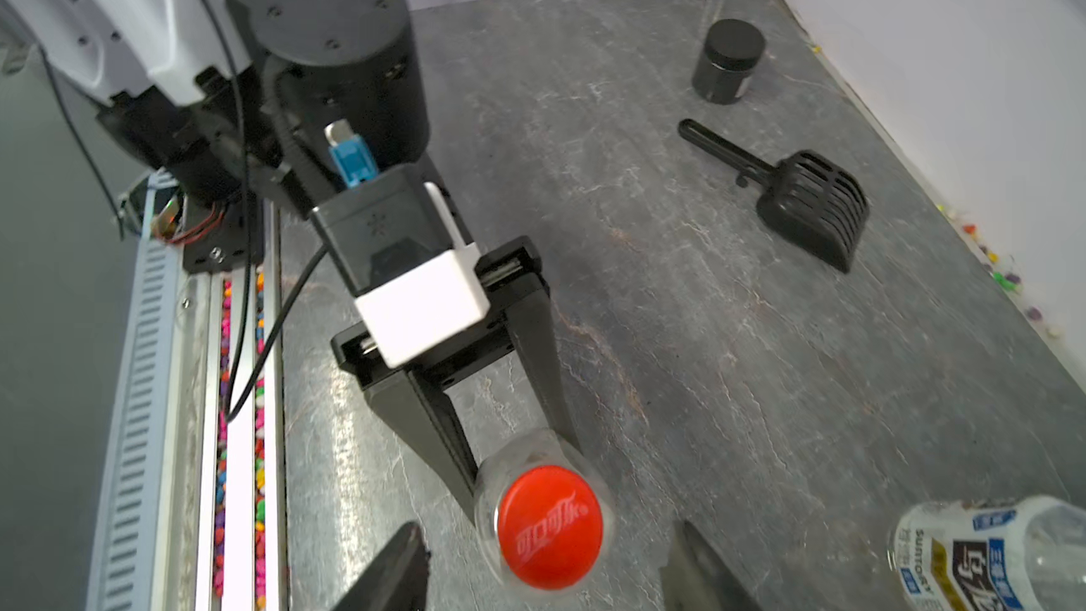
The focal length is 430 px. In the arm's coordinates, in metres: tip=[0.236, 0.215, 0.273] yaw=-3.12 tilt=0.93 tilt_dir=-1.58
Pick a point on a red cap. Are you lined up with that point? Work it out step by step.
Red cap: pixel (550, 516)
Going straight down, the gripper lands at: (541, 547)
Error right in the picture ≈ 0.002 m
Error up in the picture ≈ 0.008 m
Picture right, in the arm's axes = (cos(yaw), sin(yaw)) = (cos(-3.12), sin(-3.12)) = (-1.000, -0.022)
Picture up, in the arm's axes = (-sin(yaw), cos(yaw)) = (0.022, -1.000)
Move = error right * picture right + error up * picture up = 0.002 * (-1.000, -0.022) + 0.008 * (0.022, -1.000) = (-0.002, -0.008) m
New position = tip + move = (0.236, 0.215) + (-0.002, -0.008) = (0.234, 0.207) m
Distance to move = sqrt((-0.002)^2 + (-0.008)^2) = 0.008 m
Lined up (within 0.02 m)? 0.008 < 0.02, so yes
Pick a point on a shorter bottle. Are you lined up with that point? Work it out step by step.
Shorter bottle: pixel (1023, 577)
Going straight down, the gripper lands at: (541, 547)
Error right in the picture ≈ 0.206 m
Error up in the picture ≈ -0.009 m
Picture right, in the arm's axes = (cos(yaw), sin(yaw)) = (cos(-3.12), sin(-3.12)) = (-1.000, -0.022)
Picture up, in the arm's axes = (-sin(yaw), cos(yaw)) = (0.022, -1.000)
Move = error right * picture right + error up * picture up = 0.206 * (-1.000, -0.022) + (-0.009) * (0.022, -1.000) = (-0.206, 0.004) m
New position = tip + move = (0.236, 0.215) + (-0.206, 0.004) = (0.030, 0.219) m
Distance to move = sqrt((-0.206)^2 + 0.004^2) = 0.206 m
Lined up (within 0.02 m)? 0.206 >= 0.02, so no
